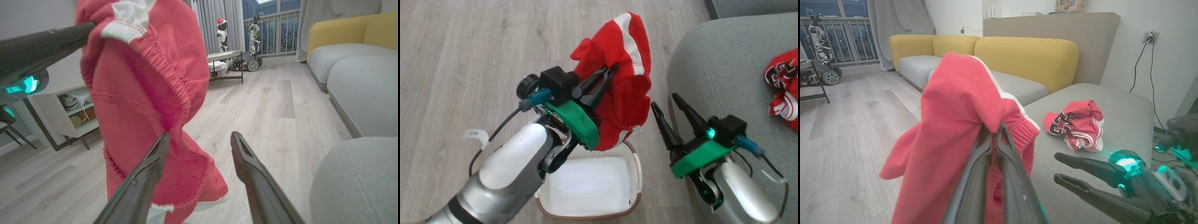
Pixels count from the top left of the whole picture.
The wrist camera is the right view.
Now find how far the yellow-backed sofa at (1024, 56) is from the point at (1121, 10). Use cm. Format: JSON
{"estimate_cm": 82.6}
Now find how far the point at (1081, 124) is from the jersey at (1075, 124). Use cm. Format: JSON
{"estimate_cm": 2.0}
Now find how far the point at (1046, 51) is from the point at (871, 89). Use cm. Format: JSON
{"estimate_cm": 221.6}
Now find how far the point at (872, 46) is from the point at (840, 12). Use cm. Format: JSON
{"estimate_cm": 69.2}
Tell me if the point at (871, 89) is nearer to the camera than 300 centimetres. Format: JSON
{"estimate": true}
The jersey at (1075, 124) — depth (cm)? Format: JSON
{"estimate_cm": 46.2}
